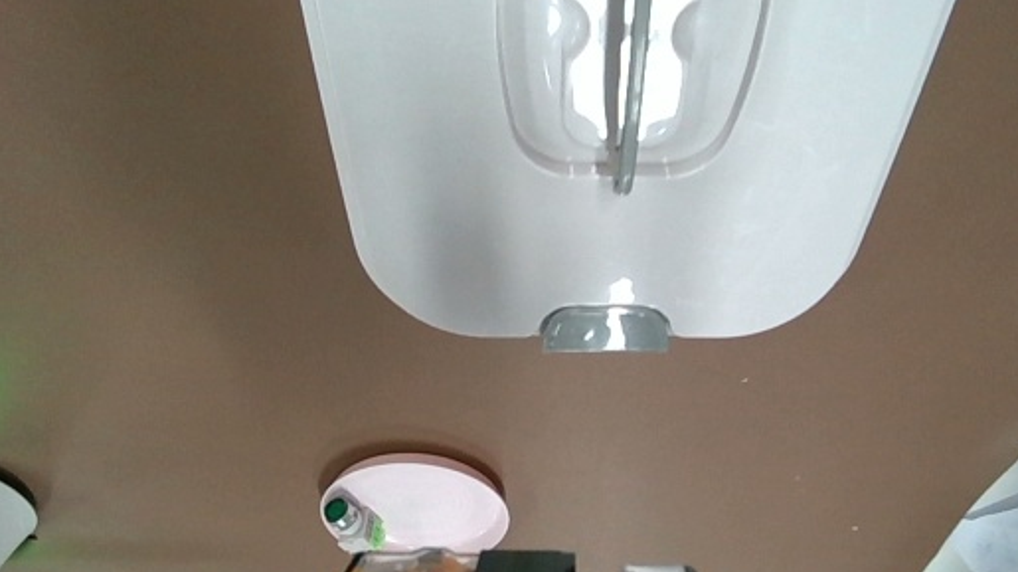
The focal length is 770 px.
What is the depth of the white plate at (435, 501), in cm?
74.5
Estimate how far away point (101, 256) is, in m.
0.531
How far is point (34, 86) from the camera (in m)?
0.441
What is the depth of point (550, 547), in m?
0.842
